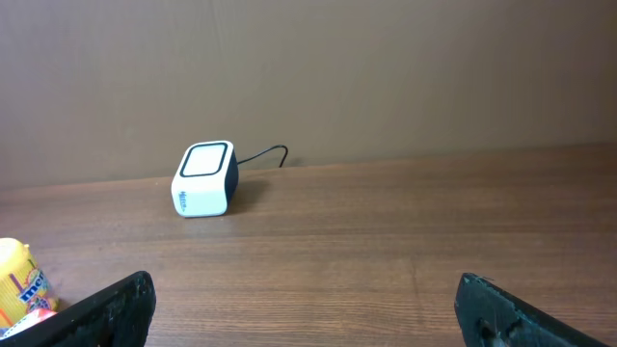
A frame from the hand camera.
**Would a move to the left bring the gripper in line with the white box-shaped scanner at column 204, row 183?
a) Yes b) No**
a

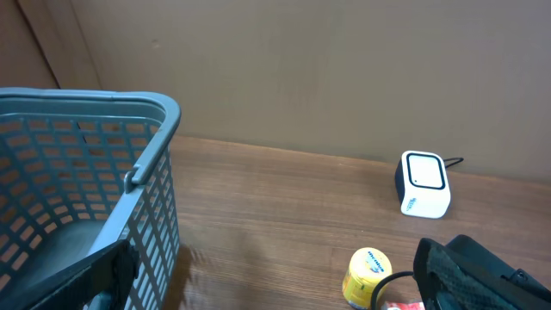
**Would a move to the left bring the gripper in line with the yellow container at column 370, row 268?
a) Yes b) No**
b

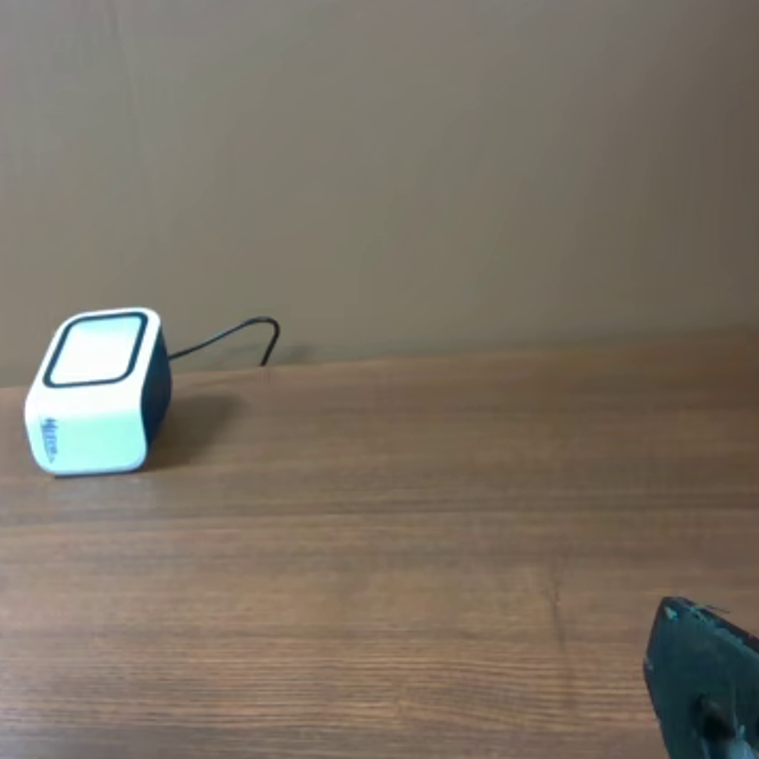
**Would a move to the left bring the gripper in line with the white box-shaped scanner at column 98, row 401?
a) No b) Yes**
b

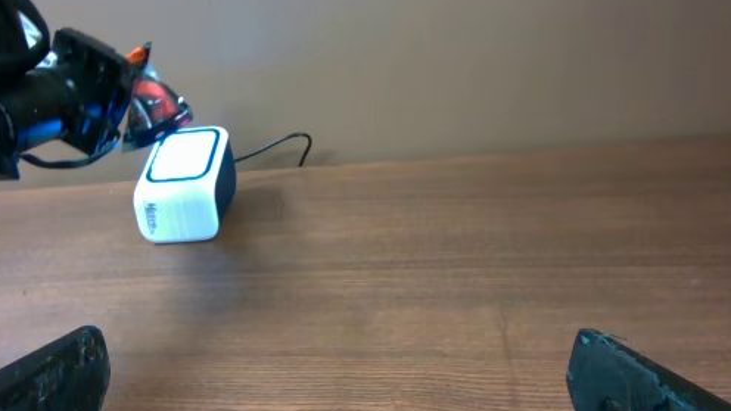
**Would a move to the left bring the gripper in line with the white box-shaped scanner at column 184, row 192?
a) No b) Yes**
b

